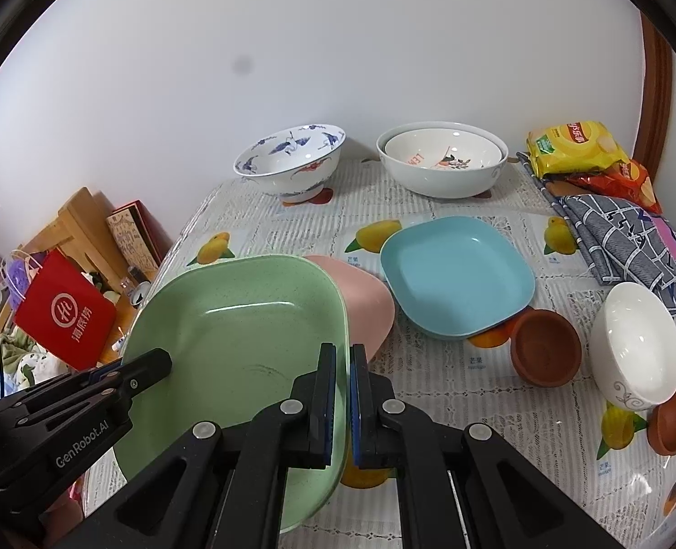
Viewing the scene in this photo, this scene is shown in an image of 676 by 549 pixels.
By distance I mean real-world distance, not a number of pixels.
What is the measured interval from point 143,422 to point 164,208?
0.679 metres

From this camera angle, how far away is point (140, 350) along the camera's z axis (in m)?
0.142

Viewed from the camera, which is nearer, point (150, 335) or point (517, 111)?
point (150, 335)

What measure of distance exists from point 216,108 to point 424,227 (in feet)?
1.505

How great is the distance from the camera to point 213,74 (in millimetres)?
391

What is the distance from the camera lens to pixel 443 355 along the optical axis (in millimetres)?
227

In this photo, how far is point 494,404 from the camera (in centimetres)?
18.6

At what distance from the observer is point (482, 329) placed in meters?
0.202

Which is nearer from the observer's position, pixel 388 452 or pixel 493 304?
pixel 388 452

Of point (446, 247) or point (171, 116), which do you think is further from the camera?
point (171, 116)

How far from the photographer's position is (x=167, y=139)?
49.3cm

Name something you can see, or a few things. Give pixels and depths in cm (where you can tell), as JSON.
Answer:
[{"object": "pink plate", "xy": [364, 299], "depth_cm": 24.7}, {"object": "checked cloth", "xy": [627, 240]}, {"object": "large green plate", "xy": [241, 330], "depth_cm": 15.5}, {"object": "blue plate", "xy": [459, 276], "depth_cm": 27.2}, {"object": "blue-patterned bowl", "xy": [291, 158], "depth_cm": 47.6}, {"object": "white bowl", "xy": [636, 340]}]

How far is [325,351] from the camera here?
11.0 cm

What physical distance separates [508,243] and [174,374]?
1.044ft

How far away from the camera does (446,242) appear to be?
30.0cm

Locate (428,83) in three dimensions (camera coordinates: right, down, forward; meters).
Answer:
(0.153, -0.327, 0.377)

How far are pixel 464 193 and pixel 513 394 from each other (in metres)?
0.252

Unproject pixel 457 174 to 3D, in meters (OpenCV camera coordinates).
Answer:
(0.142, -0.119, 0.298)
